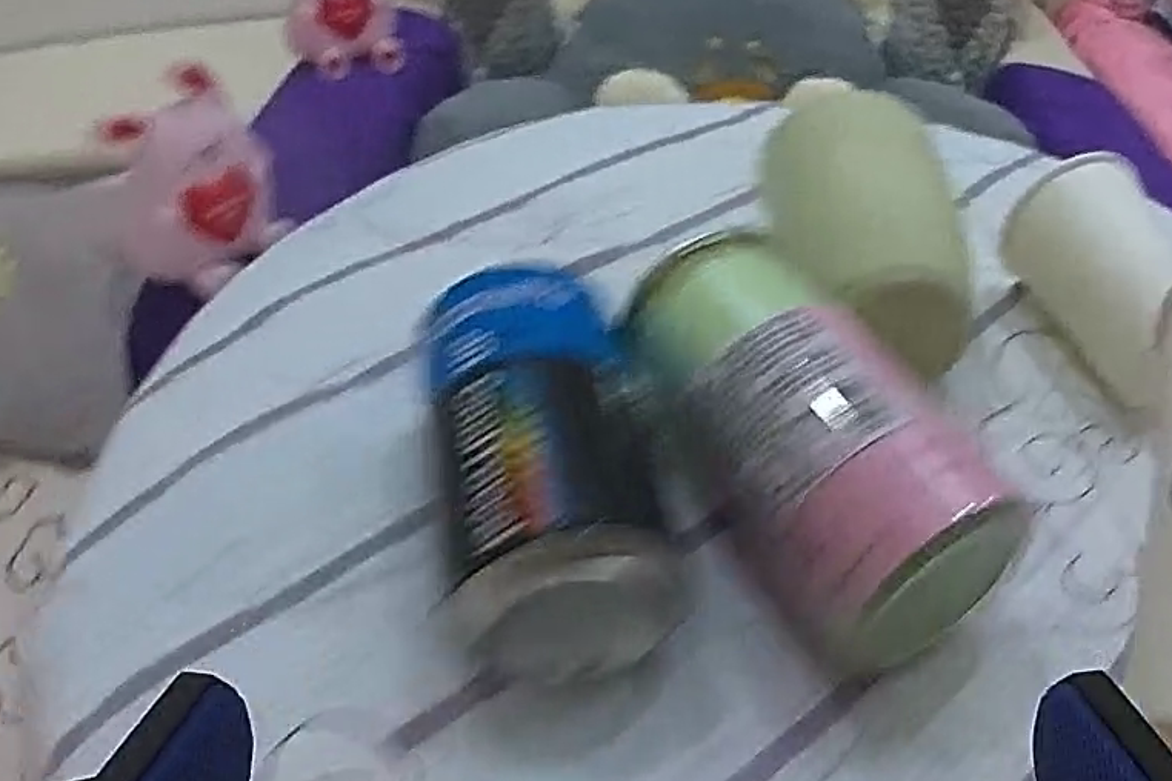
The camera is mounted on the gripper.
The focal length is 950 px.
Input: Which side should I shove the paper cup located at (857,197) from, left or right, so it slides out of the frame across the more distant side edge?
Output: right
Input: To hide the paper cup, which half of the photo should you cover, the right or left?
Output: right
